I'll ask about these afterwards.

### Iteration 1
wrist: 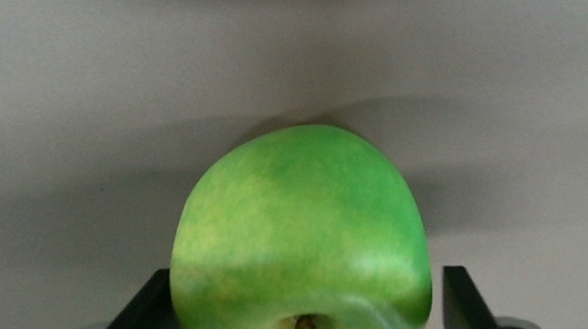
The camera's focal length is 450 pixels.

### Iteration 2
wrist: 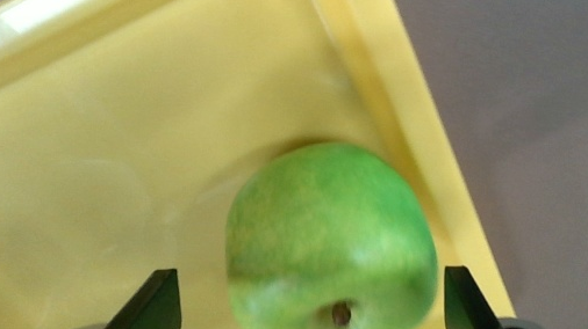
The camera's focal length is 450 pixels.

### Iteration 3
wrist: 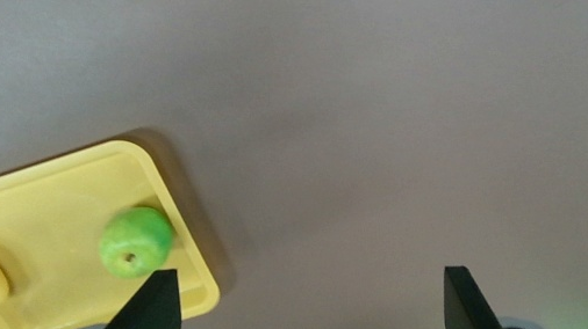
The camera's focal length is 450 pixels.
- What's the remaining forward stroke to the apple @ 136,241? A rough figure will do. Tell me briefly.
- Looks like 34 cm.
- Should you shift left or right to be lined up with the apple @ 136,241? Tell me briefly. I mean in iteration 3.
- Left, I think.
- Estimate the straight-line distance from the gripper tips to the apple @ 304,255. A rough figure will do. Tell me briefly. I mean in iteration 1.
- 6 cm from the fingertips.
